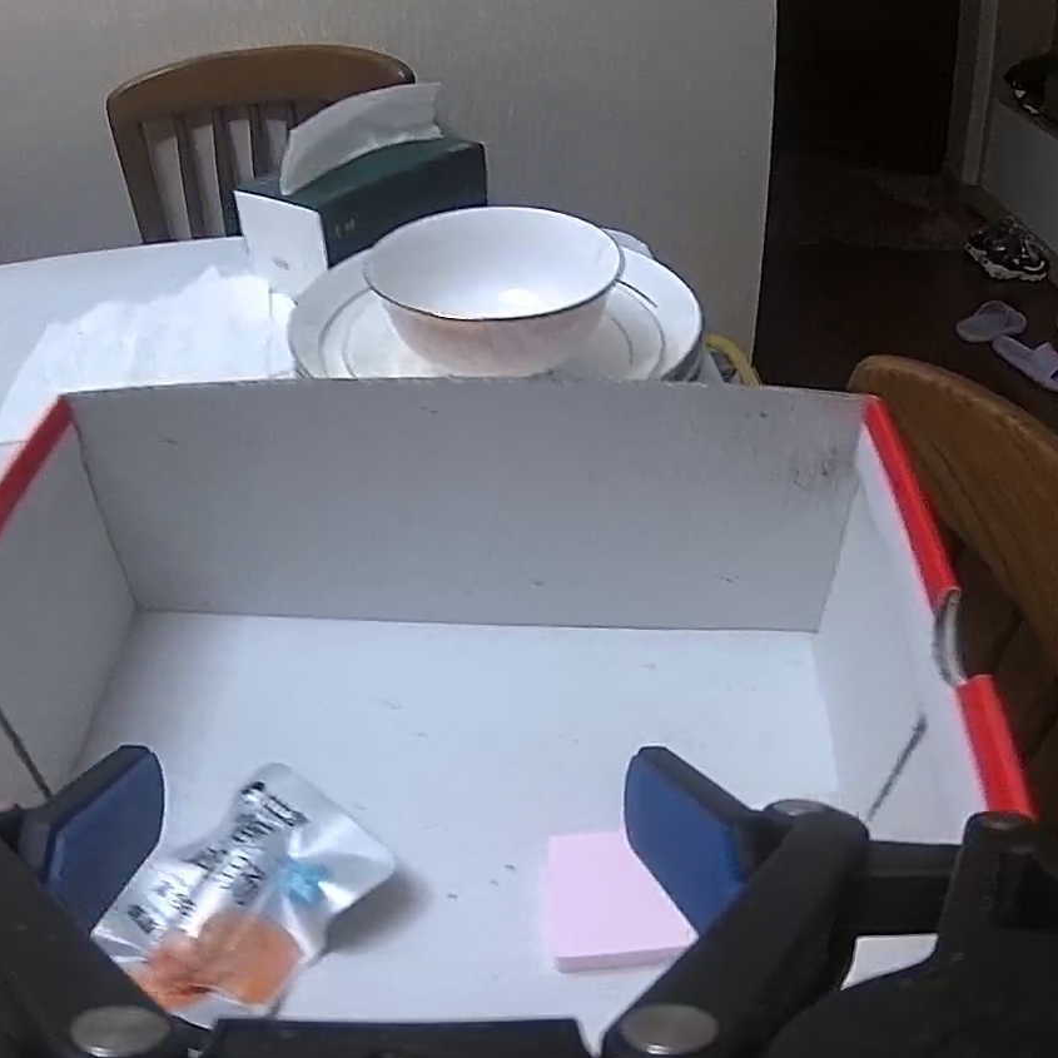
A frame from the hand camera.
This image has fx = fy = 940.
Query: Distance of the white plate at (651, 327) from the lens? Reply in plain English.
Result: From the viewpoint of this photo, the white plate at (651, 327) is 437 mm away.
